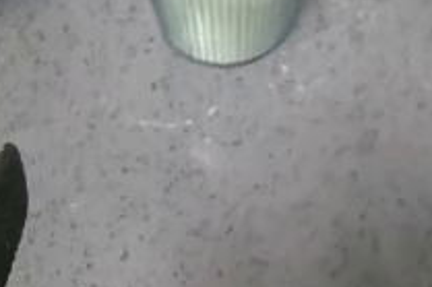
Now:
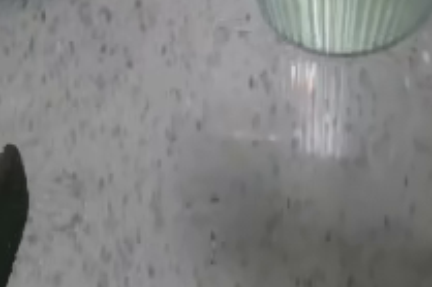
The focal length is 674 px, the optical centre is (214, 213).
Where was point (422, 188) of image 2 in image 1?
[283, 160]
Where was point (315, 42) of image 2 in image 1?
[201, 54]
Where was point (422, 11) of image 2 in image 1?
[279, 32]
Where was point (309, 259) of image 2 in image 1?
[198, 213]
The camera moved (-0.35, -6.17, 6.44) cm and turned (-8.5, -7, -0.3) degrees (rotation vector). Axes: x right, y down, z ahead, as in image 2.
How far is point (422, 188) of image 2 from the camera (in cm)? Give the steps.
Same point in image 1: (283, 160)
Lens distortion: small
Without the rotation = (283, 160) rotated by (8.5, 7, 0.3) degrees = (371, 56)
Disparity in y = 56 − 188 = -132 px
Pixels from centre = 56 − 213 = -157 px
Depth = (focal length × move down − pixels from centre × move ahead) / disparity = (674 × (-6.17) − (-157) × 6.44) / (-132) = (-4158.58 − (-1011.08)) / (-132) = -3147.5 / (-132) = 23.8 cm
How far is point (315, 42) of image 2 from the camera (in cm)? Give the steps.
Same point in image 1: (201, 54)
Lens distortion: small
Without the rotation = (201, 54) rotated by (8.5, 7, 0.3) degrees = (286, -57)
Disparity in y = -57 − 42 = -99 px
Pixels from centre = -57 − 213 = -270 px
Depth = (focal length × move down − pixels from centre × move ahead) / disparity = (674 × (-6.17) − (-270) × 6.44) / (-99) = (-4158.58 − (-1738.8)) / (-99) = -2419.78 / (-99) = 24.4 cm
